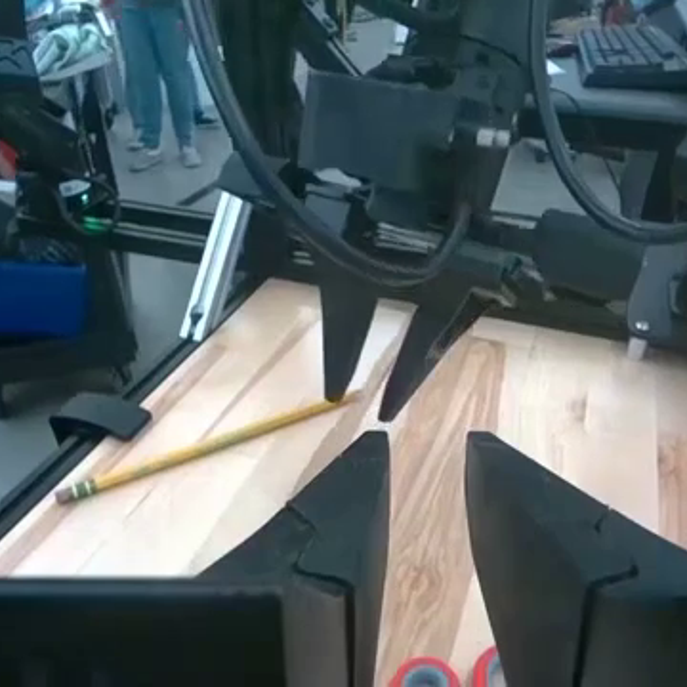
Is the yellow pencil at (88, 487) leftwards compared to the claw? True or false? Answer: True
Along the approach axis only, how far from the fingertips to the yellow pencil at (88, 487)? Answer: 197 millimetres ahead.
